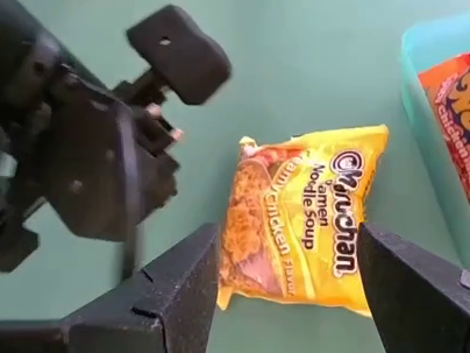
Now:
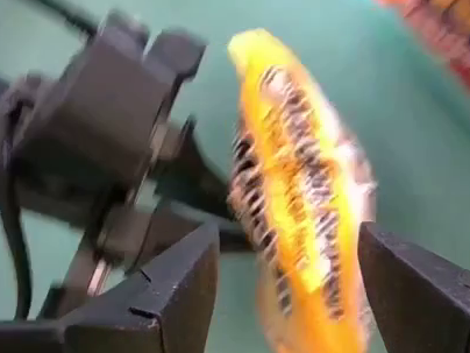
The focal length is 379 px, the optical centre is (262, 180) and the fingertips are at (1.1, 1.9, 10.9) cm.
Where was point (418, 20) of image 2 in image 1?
[440, 110]
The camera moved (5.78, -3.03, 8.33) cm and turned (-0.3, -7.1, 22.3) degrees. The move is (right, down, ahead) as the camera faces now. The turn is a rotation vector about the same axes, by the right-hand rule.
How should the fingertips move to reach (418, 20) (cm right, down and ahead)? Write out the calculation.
Same point in image 1: (440, 110)
Lens distortion: small
Without the rotation = (440, 110) rotated by (0.3, 7.1, -22.3) degrees = (456, 28)
Disparity in x = 456 − 418 = 38 px
Pixels from centre = 456 − 262 = 194 px
Depth = (focal length × move right − pixels from centre × move ahead) ÷ disparity = (379 × 5.78 − 194 × 8.33) ÷ 38 = (2190.62 − 1616.02) ÷ 38 = 574.6 ÷ 38 = 15.1 cm
Right of the camera = (x − centre x) × depth ÷ focal length = (418 − 262) × 15.1 ÷ 379 = 6.2 cm
Down from the camera = (y − centre y) × depth ÷ focal length = (20 − 180) × 15.1 ÷ 379 = -6.4 cm
From the fingertips = (right, down, depth) − fingertips = (6.2, -6.4, 15.1) − (1.1, 1.9, 10.9) = (5.1, -8.3, 4.2) cm
Between the fingers? no
